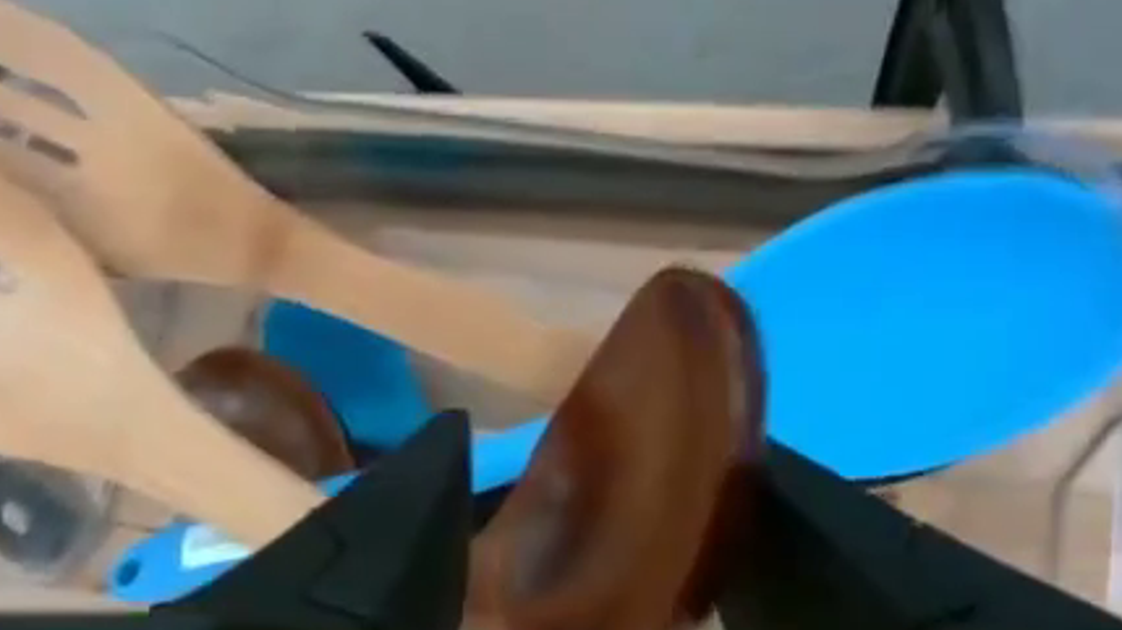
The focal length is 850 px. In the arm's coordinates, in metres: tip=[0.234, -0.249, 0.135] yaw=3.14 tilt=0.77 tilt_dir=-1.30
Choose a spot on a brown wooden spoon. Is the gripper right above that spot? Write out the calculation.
Brown wooden spoon: at (636, 479)
Where the gripper would land: (586, 444)
Gap right in the image ≈ 0.008 m
Gap up in the image ≈ -0.008 m
Image right, in the arm's axes = (cos(yaw), sin(yaw)) = (cos(3.14), sin(3.14)) = (-1.000, 0.002)
Image up, in the arm's axes = (-sin(yaw), cos(yaw)) = (-0.002, -1.000)
Move = gap right × image right + gap up × image up = 0.008 × (-1.000, 0.002) + (-0.008) × (-0.002, -1.000) = (-0.008, 0.008) m
Goal = tip + move = (0.234, -0.249) + (-0.008, 0.008) = (0.226, -0.241) m
Length of the move = √((-0.008)² + 0.008²) = 0.011 m
Lined up (within 0.02 m)? 0.011 < 0.02, so yes
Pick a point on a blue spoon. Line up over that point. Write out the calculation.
Blue spoon: at (953, 325)
Where the gripper would land: (586, 444)
Gap right in the image ≈ 0.060 m
Gap up in the image ≈ 0.029 m
Image right, in the arm's axes = (cos(yaw), sin(yaw)) = (cos(3.14), sin(3.14)) = (-1.000, 0.002)
Image up, in the arm's axes = (-sin(yaw), cos(yaw)) = (-0.002, -1.000)
Move = gap right × image right + gap up × image up = 0.060 × (-1.000, 0.002) + 0.029 × (-0.002, -1.000) = (-0.060, -0.029) m
Goal = tip + move = (0.234, -0.249) + (-0.060, -0.029) = (0.174, -0.278) m
Length of the move = √((-0.060)² + (-0.029)²) = 0.067 m
Already lined up (within 0.02 m)? 0.067 ≥ 0.02, so no
